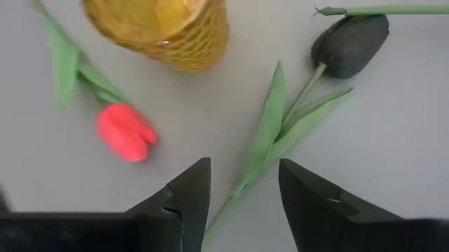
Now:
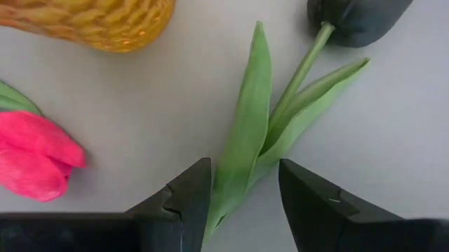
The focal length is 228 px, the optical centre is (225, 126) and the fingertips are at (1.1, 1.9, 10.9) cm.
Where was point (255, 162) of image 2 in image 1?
[270, 148]
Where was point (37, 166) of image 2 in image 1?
[132, 140]
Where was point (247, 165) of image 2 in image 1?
[265, 149]
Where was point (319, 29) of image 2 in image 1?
[317, 66]
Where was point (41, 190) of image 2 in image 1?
[132, 155]
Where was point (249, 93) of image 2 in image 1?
[270, 104]
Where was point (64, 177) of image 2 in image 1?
[146, 148]
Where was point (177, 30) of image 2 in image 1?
[226, 61]
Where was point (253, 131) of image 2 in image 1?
[271, 127]
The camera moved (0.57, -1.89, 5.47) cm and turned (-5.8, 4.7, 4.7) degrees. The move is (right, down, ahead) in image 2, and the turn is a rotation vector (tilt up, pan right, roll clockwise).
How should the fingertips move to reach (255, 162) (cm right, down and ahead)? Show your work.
In image 1: (270, 148)
Lens distortion: small
Without the rotation = (270, 148) rotated by (5.8, -4.7, -4.7) degrees = (251, 122)
Shift in y = 122 − 162 = -40 px
Pixels from centre = 122 − 126 = -4 px
Depth = (focal length × move down − pixels from centre × move ahead) ÷ shift = (228 × (-1.89) − (-4) × 5.47) ÷ (-40) = (-430.92 − (-21.88)) ÷ (-40) = -409.04 ÷ (-40) = 10.2 cm
Right of the camera = (x − centre x) × depth ÷ focal length = (255 − 225) × 10.2 ÷ 228 = 1.3 cm
Down from the camera = (y − centre y) × depth ÷ focal length = (162 − 126) × 10.2 ÷ 228 = 1.6 cm
From the fingertips = (right, down, depth) − fingertips = (1.3, 1.6, 10.2) − (1.1, 1.9, 10.9) = (0.2, -0.3, -0.7) cm
Between the fingers? yes
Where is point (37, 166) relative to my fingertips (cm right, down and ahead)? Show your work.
In image 1: (132, 140)
Lens distortion: small
Without the rotation = (132, 140) rotated by (5.8, -4.7, -4.7) degrees = (110, 126)
Shift in x = 110 − 37 = 73 px
Pixels from centre = 110 − 225 = -115 px
Depth = (focal length × move right − pixels from centre × move ahead) ÷ shift = (228 × 0.57 − (-115) × 5.47) ÷ 73 = (129.96 − (-629.05)) ÷ 73 = 759.01 ÷ 73 = 10.4 cm
Right of the camera = (x − centre x) × depth ÷ focal length = (37 − 225) × 10.4 ÷ 228 = -8.6 cm
Down from the camera = (y − centre y) × depth ÷ focal length = (166 − 126) × 10.4 ÷ 228 = 1.8 cm
From the fingertips = (right, down, depth) − fingertips = (-8.6, 1.8, 10.4) − (1.1, 1.9, 10.9) = (-9.7, -0.1, -0.5) cm
Between the fingers? no
